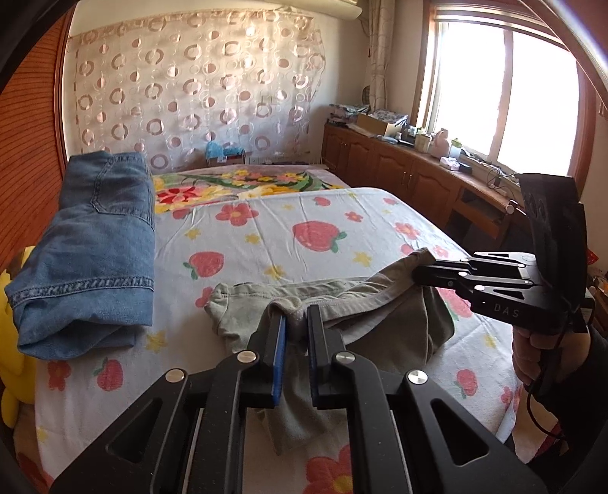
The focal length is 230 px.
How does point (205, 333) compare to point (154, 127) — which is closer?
point (205, 333)

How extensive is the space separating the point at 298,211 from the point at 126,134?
182.9 cm

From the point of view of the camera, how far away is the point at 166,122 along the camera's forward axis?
1394mm

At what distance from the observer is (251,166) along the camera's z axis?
1343 mm

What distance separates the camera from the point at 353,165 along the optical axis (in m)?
1.801

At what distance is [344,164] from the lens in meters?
1.890

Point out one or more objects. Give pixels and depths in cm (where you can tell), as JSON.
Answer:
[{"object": "sheet", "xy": [288, 212], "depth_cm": 37.5}, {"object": "sunlit window", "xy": [505, 91]}, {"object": "sheer curtain", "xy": [189, 95], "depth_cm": 134.7}, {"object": "grey-green pants", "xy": [384, 323]}]

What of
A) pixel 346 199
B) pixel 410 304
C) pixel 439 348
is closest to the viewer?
pixel 410 304

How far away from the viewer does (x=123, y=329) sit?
0.159 m

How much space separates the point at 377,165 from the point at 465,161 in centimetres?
66.6

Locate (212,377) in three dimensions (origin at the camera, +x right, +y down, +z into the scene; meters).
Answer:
(-0.030, 0.042, 0.070)

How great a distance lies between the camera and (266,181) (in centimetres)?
117.3

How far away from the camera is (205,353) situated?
178mm

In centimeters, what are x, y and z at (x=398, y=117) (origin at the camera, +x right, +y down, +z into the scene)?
(82.7, -113.8, 155.9)

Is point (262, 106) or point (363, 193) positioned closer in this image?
point (363, 193)

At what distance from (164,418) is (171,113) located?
1.983m

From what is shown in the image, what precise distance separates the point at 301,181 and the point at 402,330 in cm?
116.3

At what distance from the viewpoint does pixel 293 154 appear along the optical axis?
2.007 metres
